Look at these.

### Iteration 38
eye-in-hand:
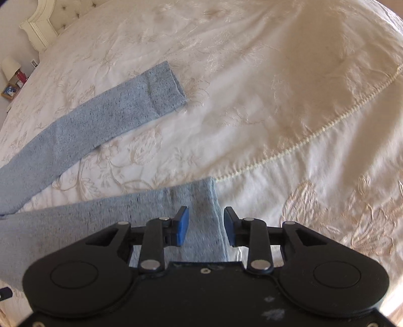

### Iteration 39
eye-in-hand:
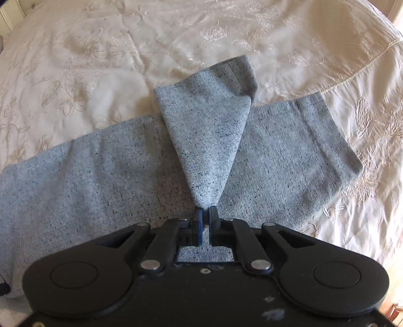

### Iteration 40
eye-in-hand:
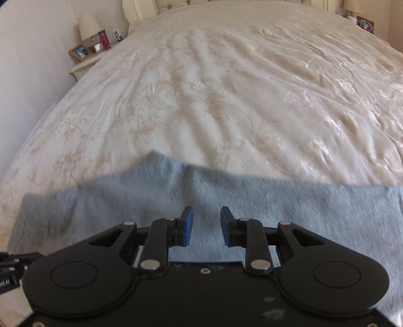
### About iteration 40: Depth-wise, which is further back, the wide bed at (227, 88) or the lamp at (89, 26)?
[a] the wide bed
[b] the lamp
[b]

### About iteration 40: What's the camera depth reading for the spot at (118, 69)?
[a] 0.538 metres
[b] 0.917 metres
[a]

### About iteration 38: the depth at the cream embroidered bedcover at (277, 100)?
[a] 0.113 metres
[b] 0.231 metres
[b]

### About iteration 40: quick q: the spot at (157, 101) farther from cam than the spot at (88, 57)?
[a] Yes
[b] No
[b]

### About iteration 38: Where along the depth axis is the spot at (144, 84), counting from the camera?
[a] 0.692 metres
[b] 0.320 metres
[b]

